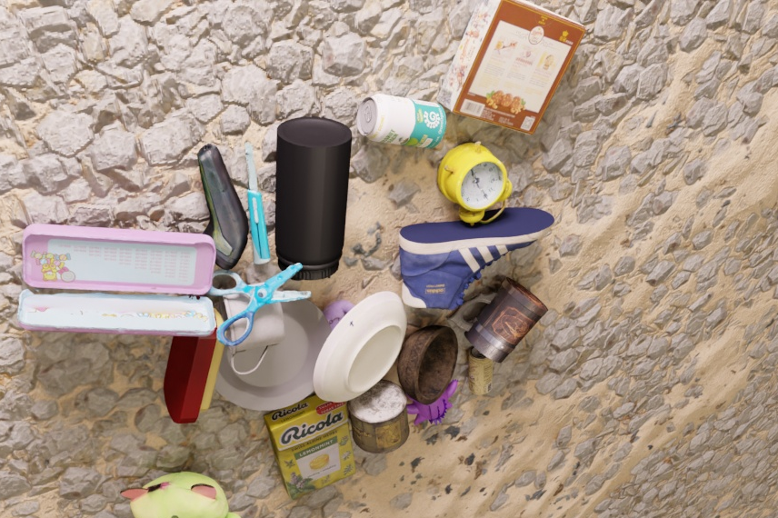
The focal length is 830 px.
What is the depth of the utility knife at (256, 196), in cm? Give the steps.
Opposite edges: (248, 143), (263, 264)
True size parallel to the image plane ≈ 14.8 cm
Size in the image = √((263 - 248)² + (264 - 143)²) = 122 px
Distance = focal length × true size / size in the image = 830 × 14.8 / 122 = 100.7 cm
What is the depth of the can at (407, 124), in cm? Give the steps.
Opposite edges: (356, 114), (446, 129)
True size parallel to the image plane ≈ 10.9 cm
Size in the image = √((446 - 356)² + (129 - 114)²) = 91 px
Distance = focal length × true size / size in the image = 830 × 10.9 / 91 = 99.4 cm
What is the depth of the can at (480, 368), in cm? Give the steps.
Opposite edges: (475, 348), (475, 395)
True size parallel to the image plane ≈ 7.5 cm
Size in the image = 395 - 348 = 47 px
Distance = focal length × true size / size in the image = 830 × 7.5 / 47 = 132.4 cm
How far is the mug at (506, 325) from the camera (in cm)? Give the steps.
Opposite edges: (529, 290), (478, 352)
True size parallel to the image plane ≈ 12.3 cm
Size in the image = √((529 - 478)² + (352 - 290)²) = 80 px
Distance = focal length × true size / size in the image = 830 × 12.3 / 80 = 127.6 cm
